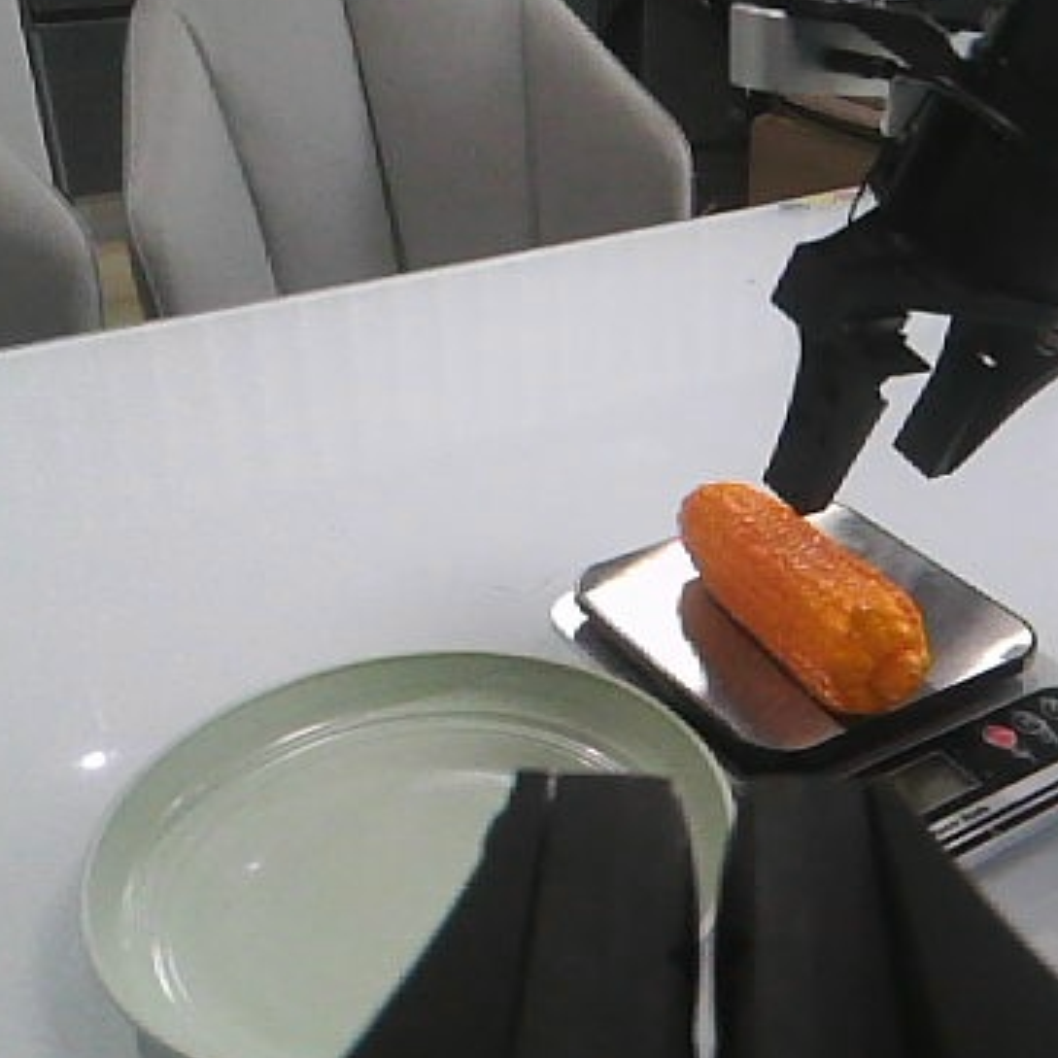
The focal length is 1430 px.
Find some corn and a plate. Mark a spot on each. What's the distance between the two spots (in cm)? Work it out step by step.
Corn: at (808, 598), depth ~ 48.7 cm
Plate: at (284, 861), depth ~ 45.6 cm
Difference across the image ~ 18.8 cm
Depth difference = 48.7 - 45.6 = 3.1 cm
Total distance = sqrt(difference across the image**2 + depth difference**2) = sqrt(18.8**2 + 3.1**2) = 19.1 cm
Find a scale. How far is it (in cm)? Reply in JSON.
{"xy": [1004, 738], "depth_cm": 50.2}
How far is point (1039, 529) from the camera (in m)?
0.686
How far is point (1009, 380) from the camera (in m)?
0.444
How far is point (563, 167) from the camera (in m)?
1.281
